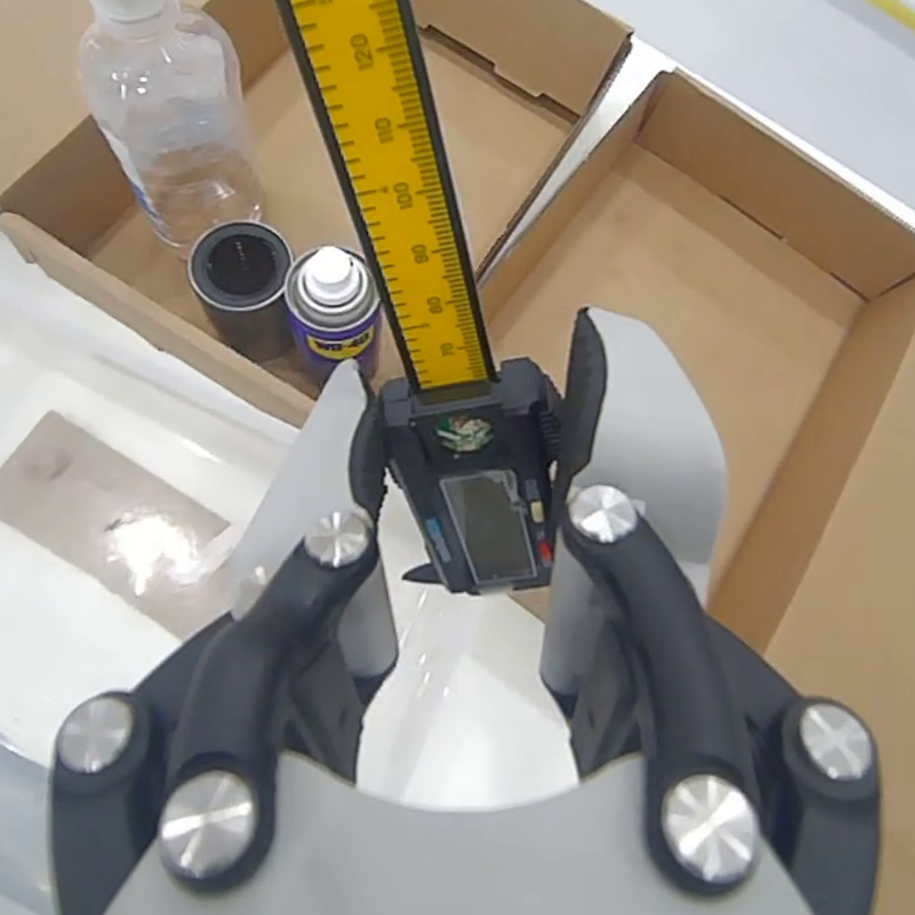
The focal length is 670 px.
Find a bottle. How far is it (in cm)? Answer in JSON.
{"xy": [159, 66], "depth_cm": 26.1}
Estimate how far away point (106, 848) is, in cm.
5.9
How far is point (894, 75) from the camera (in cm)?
177.6
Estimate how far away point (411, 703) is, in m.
0.33
